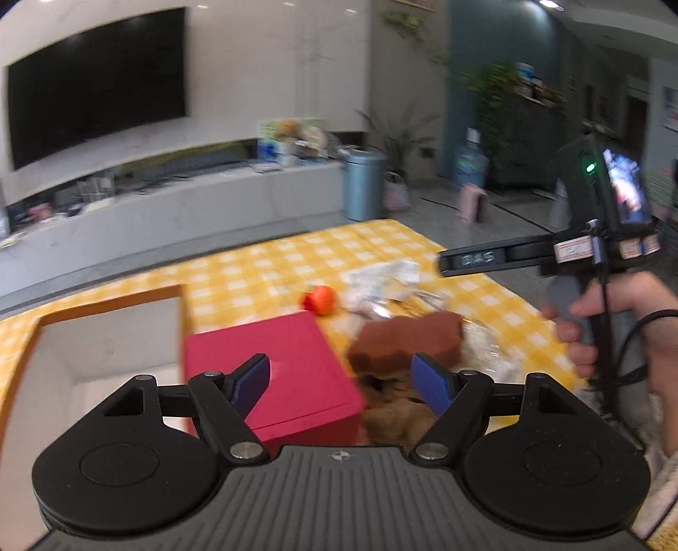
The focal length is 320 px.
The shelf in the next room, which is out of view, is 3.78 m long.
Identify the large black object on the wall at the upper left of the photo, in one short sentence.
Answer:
It is a flat-screen television.
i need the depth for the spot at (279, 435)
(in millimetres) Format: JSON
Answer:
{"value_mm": 173}
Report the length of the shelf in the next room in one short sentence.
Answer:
The shelf is 3.78 m long.
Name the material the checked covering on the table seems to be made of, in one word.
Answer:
Fabric
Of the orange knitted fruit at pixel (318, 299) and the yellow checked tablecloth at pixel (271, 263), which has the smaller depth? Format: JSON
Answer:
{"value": "orange knitted fruit"}
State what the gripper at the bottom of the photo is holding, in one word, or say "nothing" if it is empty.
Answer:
Nothing
